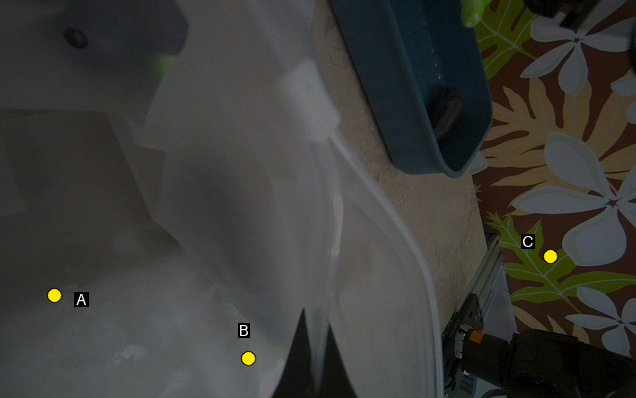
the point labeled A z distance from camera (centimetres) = 11.9
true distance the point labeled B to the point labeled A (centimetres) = 12.6
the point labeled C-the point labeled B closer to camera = point labeled B
